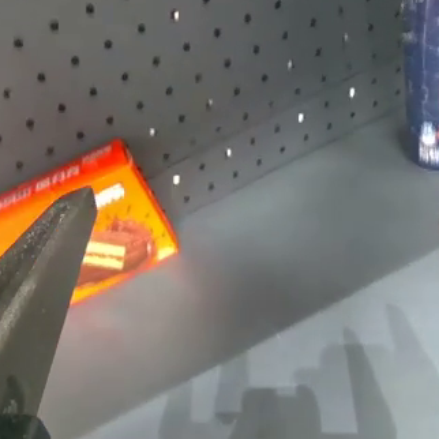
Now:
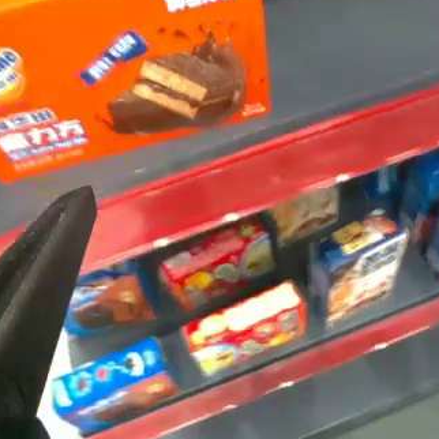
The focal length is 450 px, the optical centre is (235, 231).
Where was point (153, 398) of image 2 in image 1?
out of view
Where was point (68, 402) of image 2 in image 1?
out of view
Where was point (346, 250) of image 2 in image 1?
out of view
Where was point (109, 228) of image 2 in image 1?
out of view
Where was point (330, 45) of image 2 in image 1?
out of view
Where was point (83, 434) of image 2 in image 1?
out of view
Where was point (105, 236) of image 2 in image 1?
out of view
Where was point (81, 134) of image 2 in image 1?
out of view
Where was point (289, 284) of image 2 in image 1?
out of view
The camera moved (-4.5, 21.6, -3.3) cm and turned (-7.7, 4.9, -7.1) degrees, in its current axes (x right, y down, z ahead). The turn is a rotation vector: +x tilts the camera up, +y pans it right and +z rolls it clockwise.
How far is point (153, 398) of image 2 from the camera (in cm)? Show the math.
Same point in image 1: out of view, so can't triangulate
Depth ≈ 54.8 cm
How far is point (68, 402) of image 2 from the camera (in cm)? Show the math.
Same point in image 1: out of view, so can't triangulate
Depth ≈ 50.3 cm
